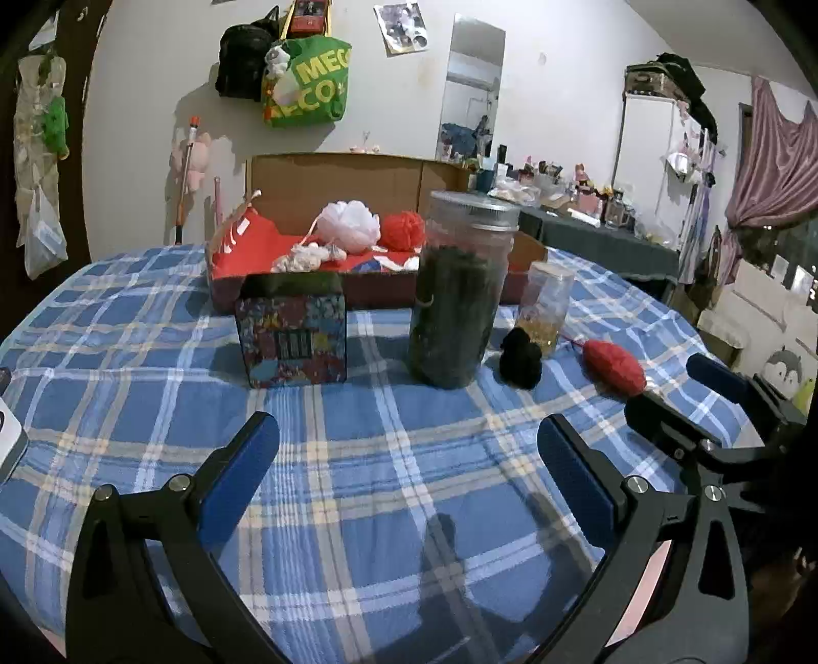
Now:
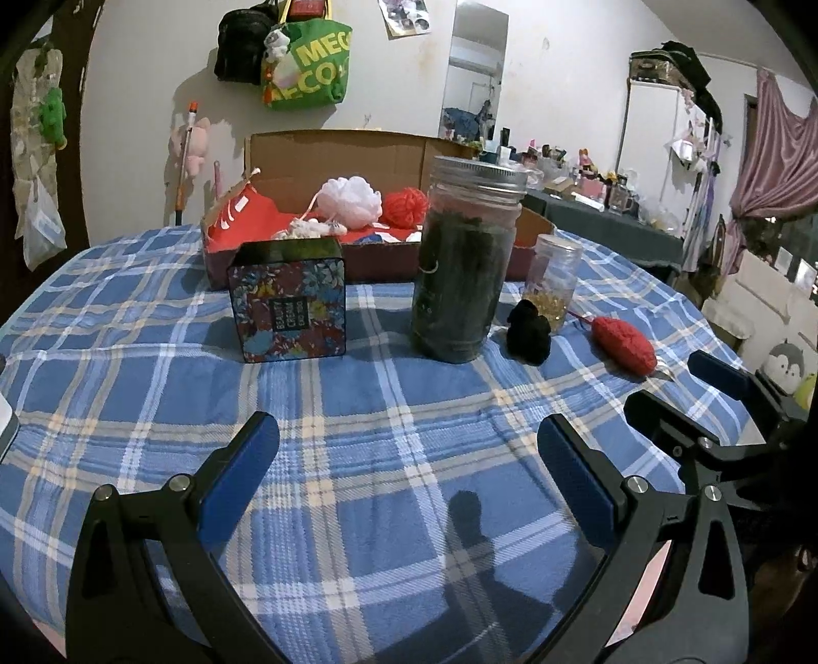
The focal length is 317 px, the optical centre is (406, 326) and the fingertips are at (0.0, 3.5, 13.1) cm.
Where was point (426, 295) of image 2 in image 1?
[422, 326]
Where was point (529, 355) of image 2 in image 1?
[521, 381]
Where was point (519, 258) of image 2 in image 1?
[513, 285]
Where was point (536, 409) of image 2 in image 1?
[527, 433]
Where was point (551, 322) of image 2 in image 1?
[543, 347]
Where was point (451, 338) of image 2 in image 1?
[446, 365]
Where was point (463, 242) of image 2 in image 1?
[458, 277]
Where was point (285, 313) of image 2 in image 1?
[289, 343]
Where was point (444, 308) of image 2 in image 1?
[439, 337]
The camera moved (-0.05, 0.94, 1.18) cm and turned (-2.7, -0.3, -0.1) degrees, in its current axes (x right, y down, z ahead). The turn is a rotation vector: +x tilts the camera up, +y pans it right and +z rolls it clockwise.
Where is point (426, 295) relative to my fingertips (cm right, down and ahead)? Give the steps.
In image 1: (422, 326)
Lens distortion: small
With the camera's turn undone = (422, 326) rotated by (2.7, 0.3, 0.1) degrees = (424, 311)
Shift in y = 311 − 295 = 16 px
Pixels from centre = 311 − 326 = -15 px
Depth = (focal length × move down − pixels from centre × move ahead) ÷ shift = (317 × 0.94 − (-15) × 1.18) ÷ 16 = (297.98 − (-17.7)) ÷ 16 = 315.68 ÷ 16 = 19.7 cm
Right of the camera = (x − centre x) × depth ÷ focal length = (426 − 406) × 19.7 ÷ 317 = 1.2 cm
Down from the camera = (y − centre y) × depth ÷ focal length = (295 − 326) × 19.7 ÷ 317 = -1.9 cm
Offset = (right, down, depth) − fingertips = (1.2, -1.9, 19.7) − (0.0, 3.5, 13.1) = (1.2, -5.4, 6.6) cm
Would closing now pinch that exact spot? no
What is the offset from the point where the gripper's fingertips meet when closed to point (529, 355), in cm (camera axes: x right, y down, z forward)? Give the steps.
In image 1: (521, 381)
Lens distortion: too large to triangulate
Estimated depth ≈ 21.8 cm
Right of the camera ≈ 9.0 cm
Down from the camera ≈ 2.2 cm
Offset = (right, down, depth) − fingertips = (9.0, 2.2, 21.8) − (0.0, 3.5, 13.1) = (9.0, -1.3, 8.7) cm
Would closing now pinch that exact spot? no
